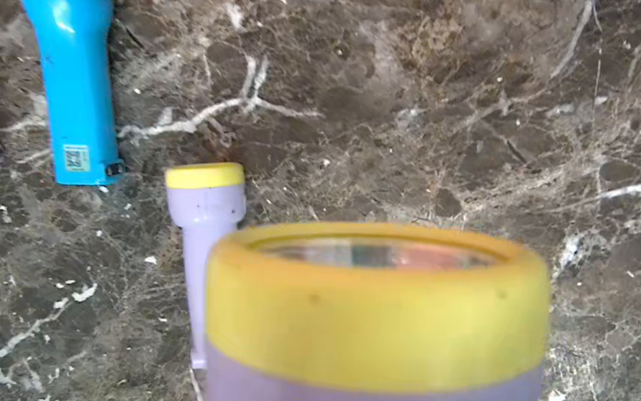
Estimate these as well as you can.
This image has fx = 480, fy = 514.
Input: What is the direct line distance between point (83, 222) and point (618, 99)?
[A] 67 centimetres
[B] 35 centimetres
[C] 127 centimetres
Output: [B]
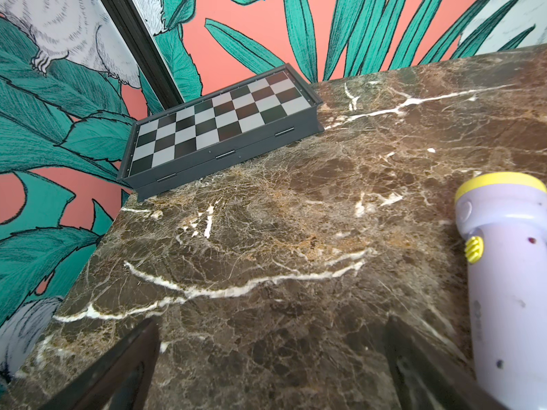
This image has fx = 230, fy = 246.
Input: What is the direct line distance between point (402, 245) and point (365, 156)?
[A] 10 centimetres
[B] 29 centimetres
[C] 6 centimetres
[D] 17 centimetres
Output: [A]
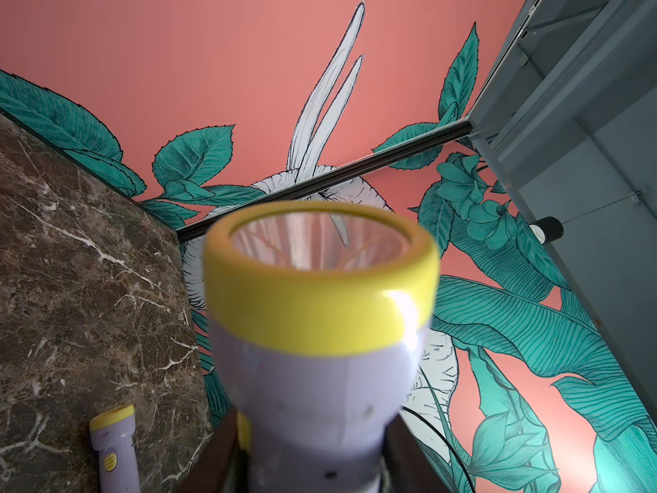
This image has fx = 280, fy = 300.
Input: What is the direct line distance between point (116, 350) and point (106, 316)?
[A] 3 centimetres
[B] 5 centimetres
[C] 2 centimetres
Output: [B]
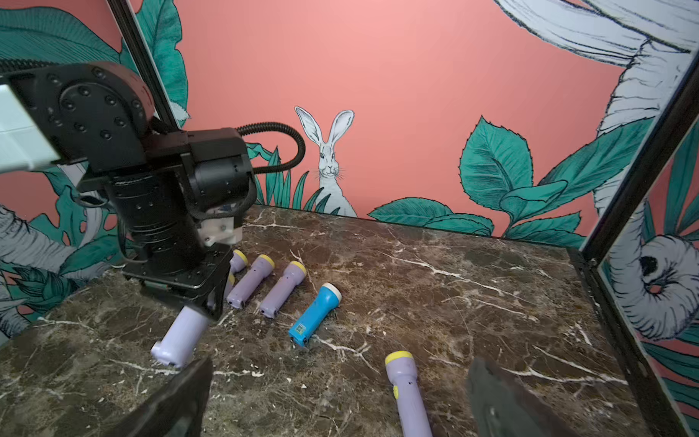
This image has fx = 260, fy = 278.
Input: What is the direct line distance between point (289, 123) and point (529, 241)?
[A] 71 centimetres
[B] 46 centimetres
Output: [A]
